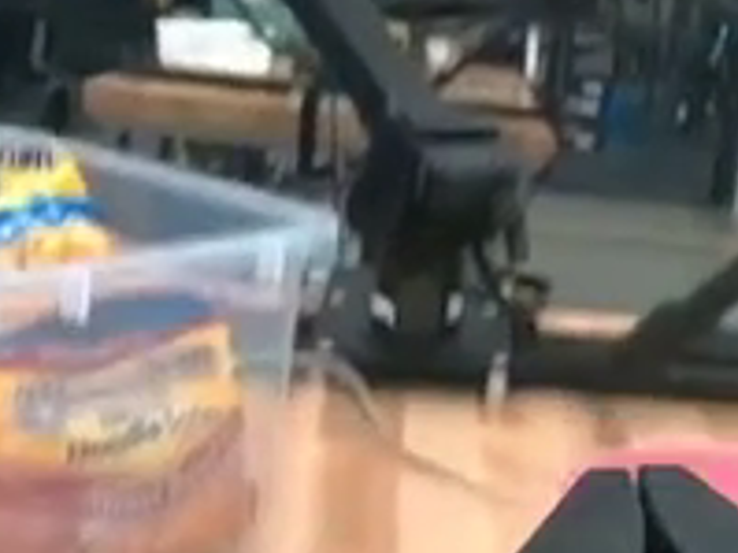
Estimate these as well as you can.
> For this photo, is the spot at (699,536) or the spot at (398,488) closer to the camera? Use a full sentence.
Between the spot at (699,536) and the spot at (398,488), the lens is nearest to the spot at (699,536).
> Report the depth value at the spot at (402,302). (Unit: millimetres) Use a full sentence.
The distance between the lens and the spot at (402,302) is 761 millimetres.
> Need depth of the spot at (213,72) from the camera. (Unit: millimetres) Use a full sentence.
Looking through the camera, the spot at (213,72) is about 2201 millimetres away.
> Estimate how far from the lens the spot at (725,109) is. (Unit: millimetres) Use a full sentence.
In camera coordinates, the spot at (725,109) has a depth of 4675 millimetres.
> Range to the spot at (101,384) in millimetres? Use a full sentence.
The distance from the camera to the spot at (101,384) is 444 millimetres.
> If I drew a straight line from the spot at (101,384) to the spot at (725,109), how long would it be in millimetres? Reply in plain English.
Straight-line distance, the spot at (101,384) to the spot at (725,109): 4551 millimetres.
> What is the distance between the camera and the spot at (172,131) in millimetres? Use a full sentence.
The estimated depth of the spot at (172,131) from the camera is 2092 millimetres.
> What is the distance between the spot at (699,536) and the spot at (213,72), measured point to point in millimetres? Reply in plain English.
Straight-line distance, the spot at (699,536) to the spot at (213,72): 2169 millimetres.
